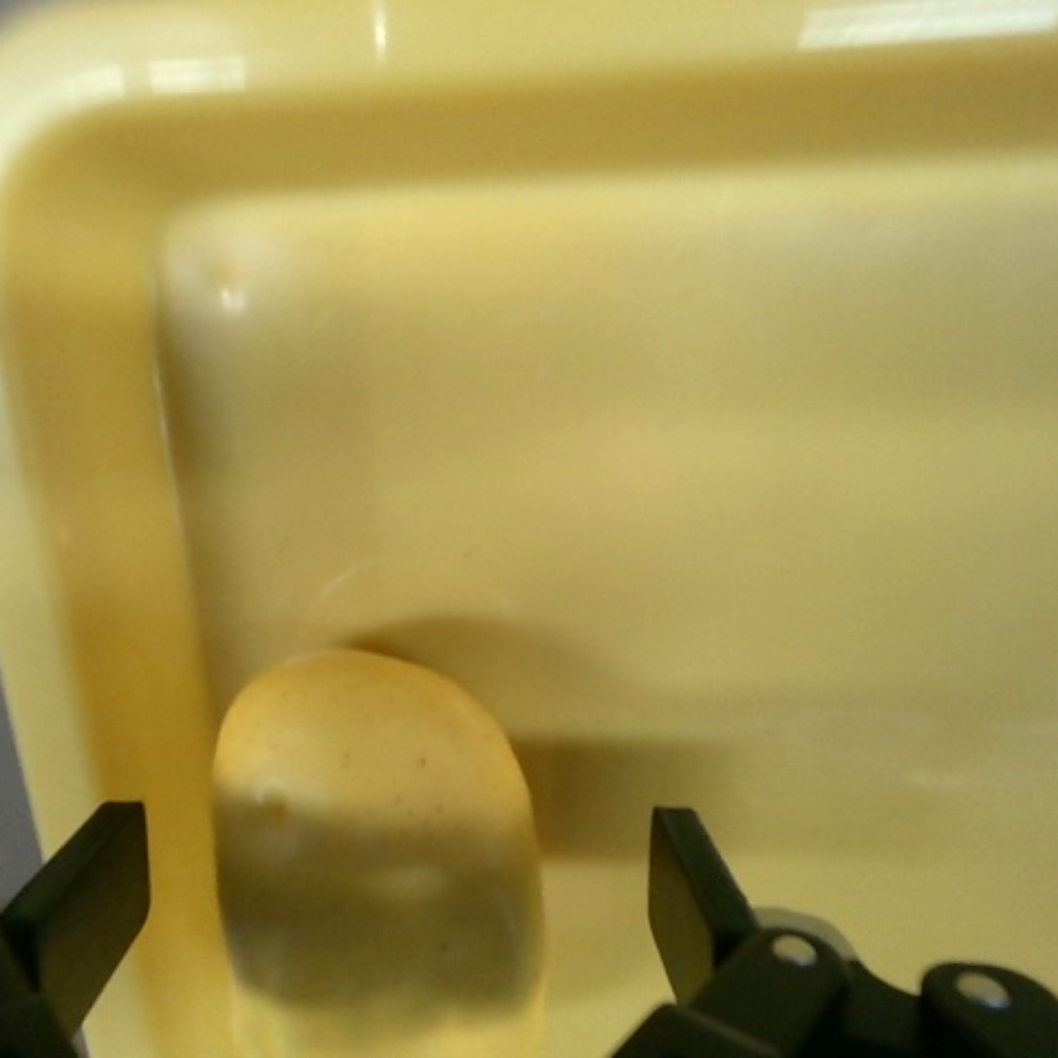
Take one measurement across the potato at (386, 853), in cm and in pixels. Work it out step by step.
Physical span ≈ 5.9 cm
Endpoints: (214, 853), (538, 853)
Span in pixels = 538 − 214 = 324 px
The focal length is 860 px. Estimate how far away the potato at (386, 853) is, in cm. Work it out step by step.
Depth = focal length × physical span / span in pixels = 860 × 5.9 / 324 = 15.7 cm
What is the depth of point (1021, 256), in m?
0.15
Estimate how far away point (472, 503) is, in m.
0.17
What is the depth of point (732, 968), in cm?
10.2
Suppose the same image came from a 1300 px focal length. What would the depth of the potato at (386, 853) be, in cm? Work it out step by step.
Depth = focal length × physical span / span in pixels = 1300 × 5.9 / 324 = 23.7 cm
